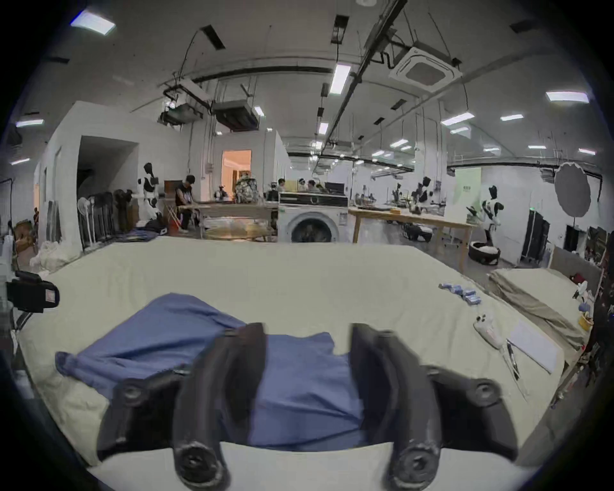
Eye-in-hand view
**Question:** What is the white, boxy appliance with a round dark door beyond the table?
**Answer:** A front-loading washing machine

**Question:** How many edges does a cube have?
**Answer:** A cube has twelve edges.

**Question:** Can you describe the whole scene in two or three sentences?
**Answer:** A pale-covered table with a rumpled blue cloth on it fills the foreground, with dark gripper parts at the bottom edge. Behind it is a large white-walled room with tables, a white front-loading machine, several robots and a few people. Bright lights, pipes and air-conditioning units hang from the ceiling.

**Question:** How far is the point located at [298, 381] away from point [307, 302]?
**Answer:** 242 mm

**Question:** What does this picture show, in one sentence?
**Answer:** It shows a robot's view of a blue cloth lying on a pale-covered table in a large, busy indoor workspace.

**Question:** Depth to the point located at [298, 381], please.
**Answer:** 249 mm

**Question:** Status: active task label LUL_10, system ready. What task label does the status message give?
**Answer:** LUL_10

